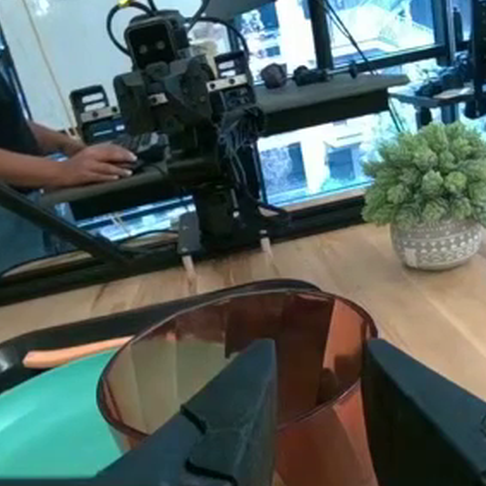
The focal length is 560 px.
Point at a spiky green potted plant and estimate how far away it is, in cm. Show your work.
Location: (438, 170)
Edge pixels: (393, 243), (479, 133)
Apparent size = √((479 - 393)² + (243 - 133)²) = 140 px
Physical size ≈ 13.9 cm
Distance from the camera = focal length · physical size / apparent size = 560 · 13.9 / 140 = 55.6 cm
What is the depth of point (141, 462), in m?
0.061
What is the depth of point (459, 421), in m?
0.072
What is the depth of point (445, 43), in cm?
343.5
